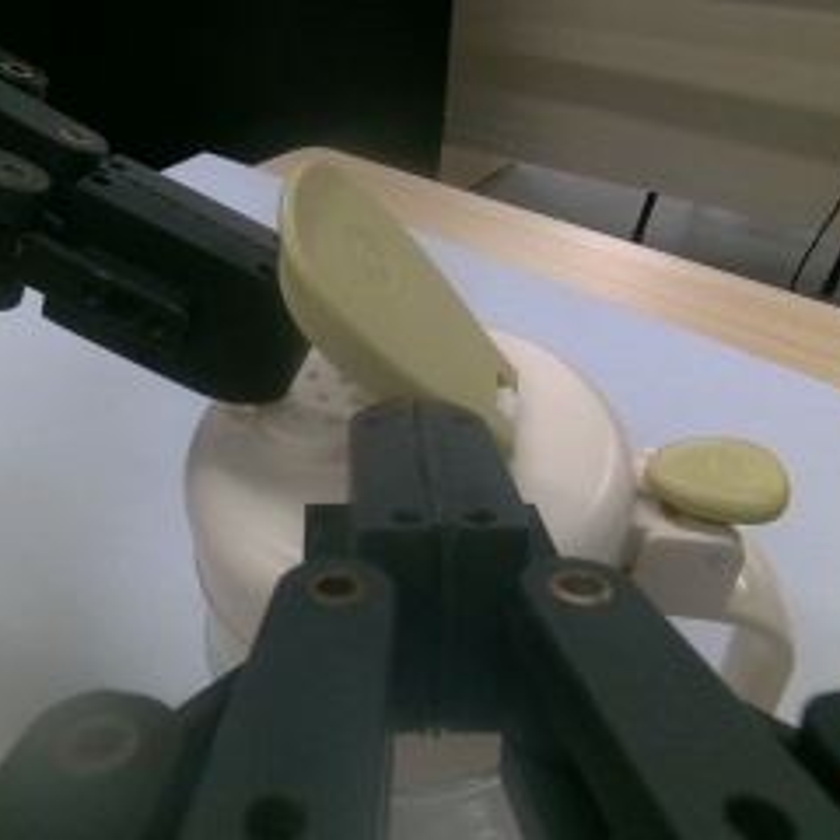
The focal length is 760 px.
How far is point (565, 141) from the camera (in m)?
1.526
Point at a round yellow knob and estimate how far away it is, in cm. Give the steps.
Position in the image: (719, 477)
Edge pixels: (645, 481), (789, 481)
Apparent size = 789 - 645 = 144 px
Real size ≈ 2.2 cm
Depth = focal length * real size / apparent size = 760 * 2.2 / 144 = 11.6 cm
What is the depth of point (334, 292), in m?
0.097
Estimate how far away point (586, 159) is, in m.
1.517
